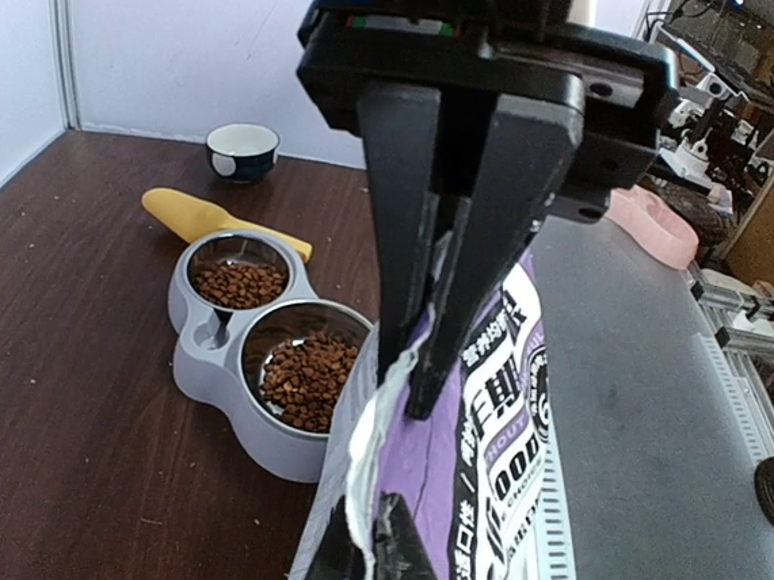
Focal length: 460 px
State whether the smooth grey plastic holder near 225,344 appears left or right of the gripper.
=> Hmm, left.
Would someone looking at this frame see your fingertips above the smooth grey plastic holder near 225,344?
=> No.
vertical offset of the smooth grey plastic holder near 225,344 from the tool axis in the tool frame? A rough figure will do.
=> Go 0.13 meters down.
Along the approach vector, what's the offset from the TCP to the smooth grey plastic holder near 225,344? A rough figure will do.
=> Roughly 0.27 meters.
